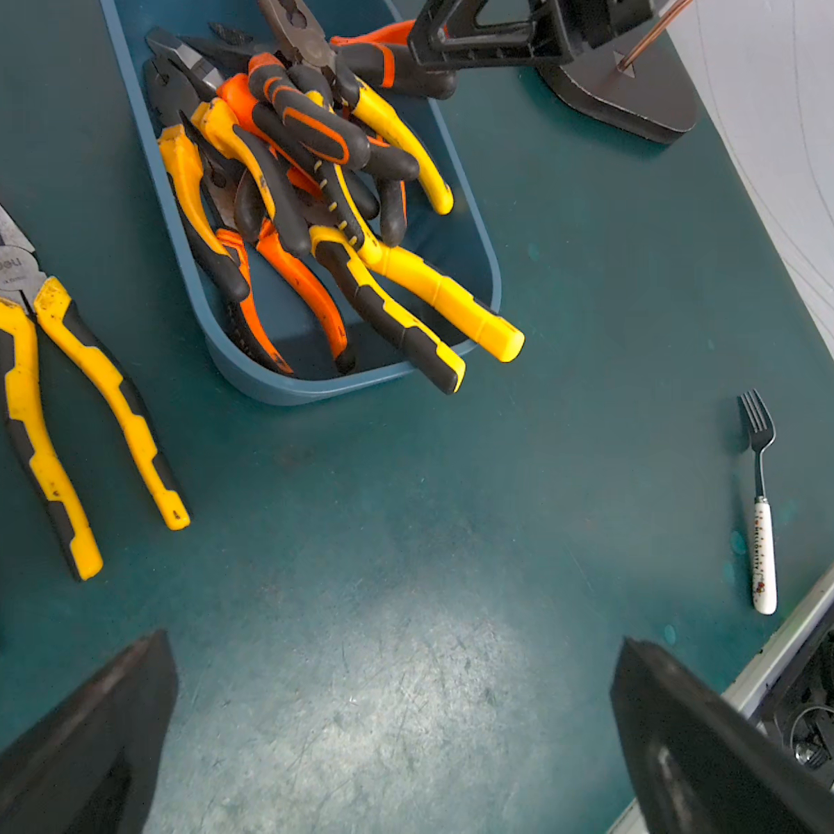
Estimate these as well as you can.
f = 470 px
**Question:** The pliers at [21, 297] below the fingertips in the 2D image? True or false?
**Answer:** False.

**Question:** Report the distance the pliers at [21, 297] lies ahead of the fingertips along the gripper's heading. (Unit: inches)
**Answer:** The pliers at [21, 297]: 5.7 inches.

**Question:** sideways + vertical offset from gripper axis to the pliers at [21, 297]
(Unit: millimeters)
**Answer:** Go 168 millimeters left and 33 millimeters up.

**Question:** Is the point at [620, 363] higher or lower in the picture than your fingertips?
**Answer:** In the picture, the point at [620, 363] appears higher than the fingertips.

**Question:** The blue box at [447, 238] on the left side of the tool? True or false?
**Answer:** False

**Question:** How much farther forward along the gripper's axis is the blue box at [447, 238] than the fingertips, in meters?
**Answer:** About 0.224 meters, forward only.

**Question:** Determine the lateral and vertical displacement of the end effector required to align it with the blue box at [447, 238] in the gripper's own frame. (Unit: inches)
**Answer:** Go 1.2 inches right and 1.8 inches up.

